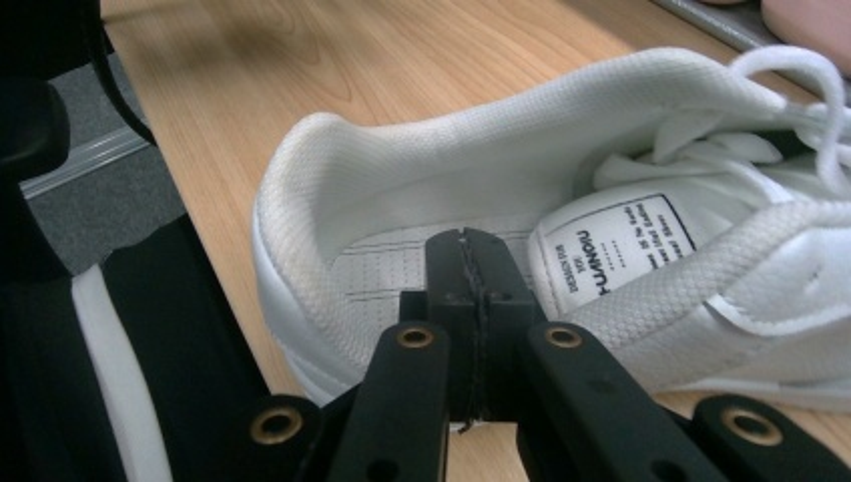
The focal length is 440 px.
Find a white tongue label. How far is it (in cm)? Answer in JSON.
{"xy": [627, 237], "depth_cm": 14.1}
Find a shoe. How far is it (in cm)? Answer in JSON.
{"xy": [625, 145], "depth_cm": 14.4}
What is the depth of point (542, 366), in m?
0.066
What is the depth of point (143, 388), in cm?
22.9
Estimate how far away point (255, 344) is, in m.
0.173
